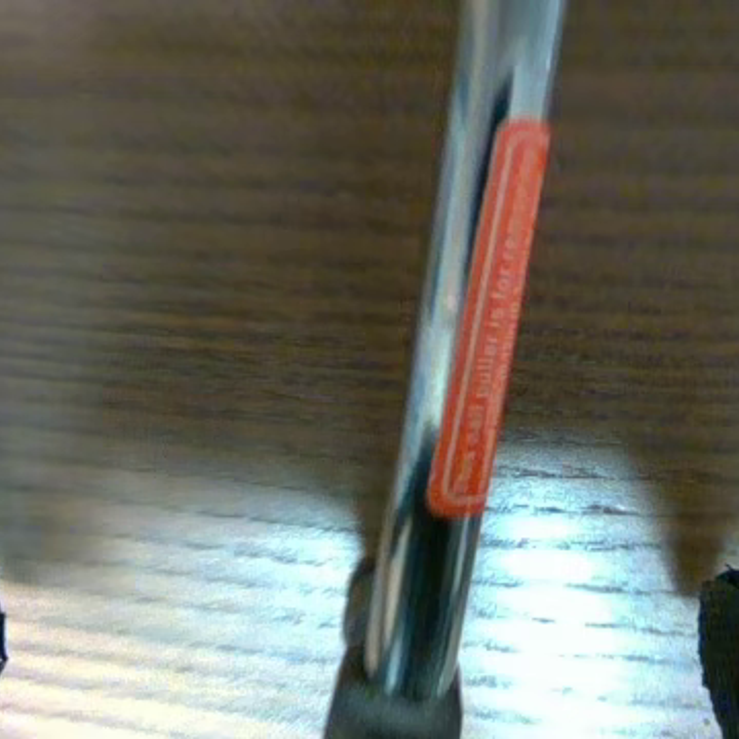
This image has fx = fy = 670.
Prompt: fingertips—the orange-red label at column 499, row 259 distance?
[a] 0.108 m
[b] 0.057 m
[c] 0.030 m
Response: [b]

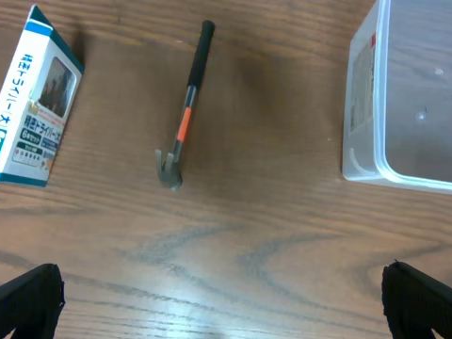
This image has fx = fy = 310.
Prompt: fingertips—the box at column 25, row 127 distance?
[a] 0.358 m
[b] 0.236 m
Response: [b]

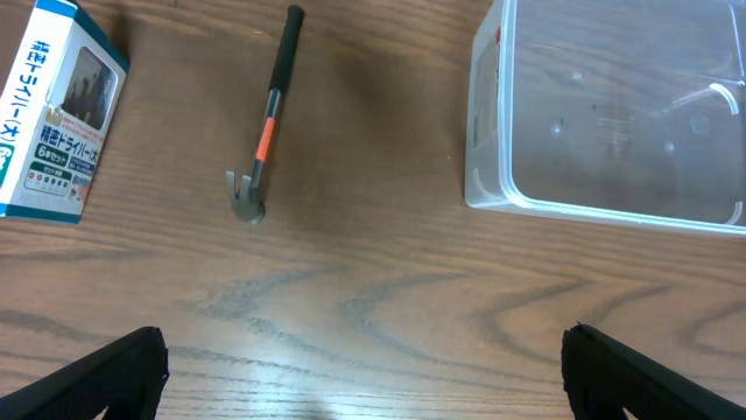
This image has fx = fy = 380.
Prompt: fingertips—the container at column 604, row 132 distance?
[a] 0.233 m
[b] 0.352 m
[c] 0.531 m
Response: [b]

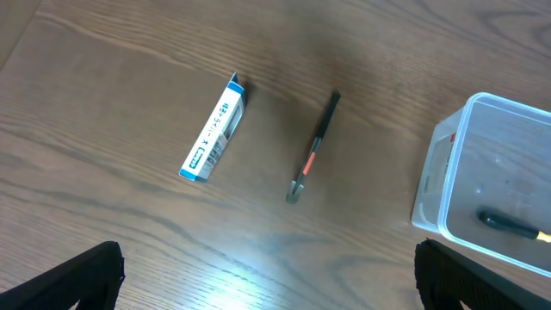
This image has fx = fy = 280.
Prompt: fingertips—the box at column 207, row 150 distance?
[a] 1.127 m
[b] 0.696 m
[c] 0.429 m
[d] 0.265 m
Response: [d]

